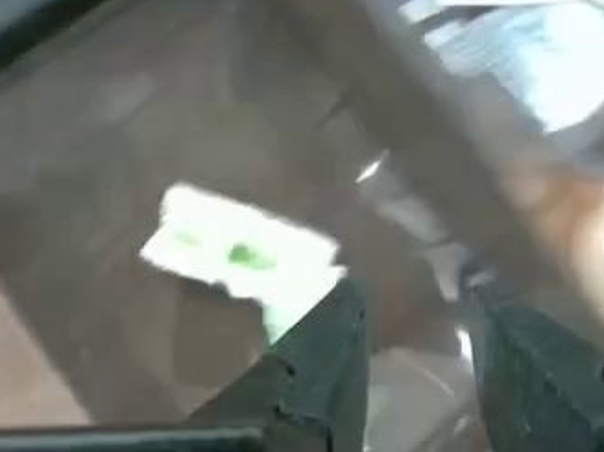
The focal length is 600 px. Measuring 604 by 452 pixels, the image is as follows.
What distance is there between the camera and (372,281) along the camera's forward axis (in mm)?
181

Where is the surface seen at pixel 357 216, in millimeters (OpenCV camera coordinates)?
(17, -3, 181)

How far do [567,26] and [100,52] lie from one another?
5.50 inches

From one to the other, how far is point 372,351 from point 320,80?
0.275 ft

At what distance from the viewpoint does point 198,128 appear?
0.185 m

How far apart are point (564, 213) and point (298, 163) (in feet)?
0.272

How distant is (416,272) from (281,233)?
0.042m

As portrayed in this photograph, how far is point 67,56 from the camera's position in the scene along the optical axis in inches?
7.40

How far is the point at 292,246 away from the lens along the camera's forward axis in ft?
0.596

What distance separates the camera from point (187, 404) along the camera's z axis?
0.184 metres

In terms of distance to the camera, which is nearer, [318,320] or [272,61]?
[318,320]

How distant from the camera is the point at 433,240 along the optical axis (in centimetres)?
18.0

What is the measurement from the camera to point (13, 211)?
18.9 cm

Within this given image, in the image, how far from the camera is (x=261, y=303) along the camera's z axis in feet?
0.599

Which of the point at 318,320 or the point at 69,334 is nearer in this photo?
the point at 318,320

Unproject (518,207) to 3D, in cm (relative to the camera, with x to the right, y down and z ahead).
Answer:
(6.6, -0.6, 17.7)

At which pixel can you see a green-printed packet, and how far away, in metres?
(237, 249), 0.182 metres
